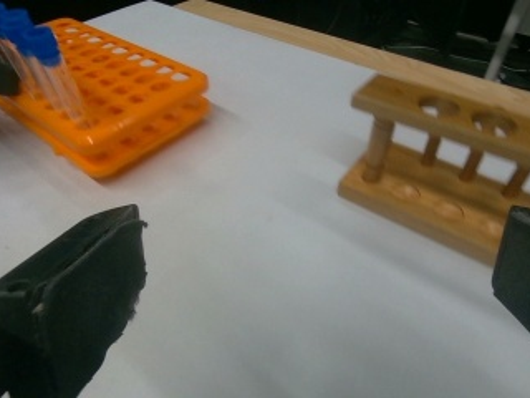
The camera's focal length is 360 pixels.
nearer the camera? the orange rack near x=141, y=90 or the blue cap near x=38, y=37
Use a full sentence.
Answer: From the camera's viewpoint, the closer of the orange rack near x=141, y=90 and the blue cap near x=38, y=37 is the blue cap.
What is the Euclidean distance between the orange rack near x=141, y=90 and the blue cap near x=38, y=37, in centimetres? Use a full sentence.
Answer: In the real scene, the orange rack near x=141, y=90 and the blue cap near x=38, y=37 are separated by 9.2 centimetres, point to point.
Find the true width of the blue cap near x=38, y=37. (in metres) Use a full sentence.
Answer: Measured across, the blue cap near x=38, y=37 comes to 0.017 metres.
